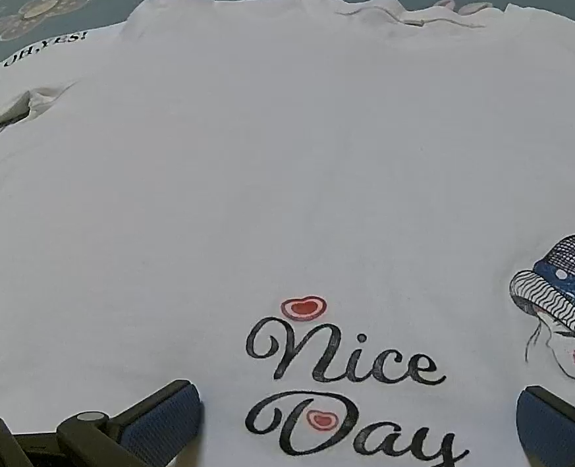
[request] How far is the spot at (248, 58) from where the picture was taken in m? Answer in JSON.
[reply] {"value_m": 0.318}
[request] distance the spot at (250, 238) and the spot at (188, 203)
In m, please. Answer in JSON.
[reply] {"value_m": 0.038}
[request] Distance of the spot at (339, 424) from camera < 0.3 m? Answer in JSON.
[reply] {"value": true}
